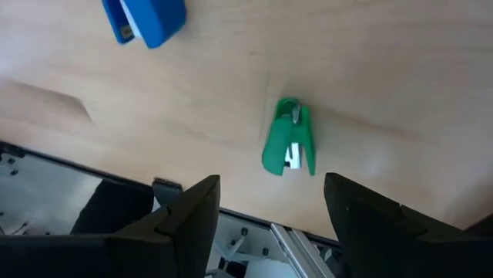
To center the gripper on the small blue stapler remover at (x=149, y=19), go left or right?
left
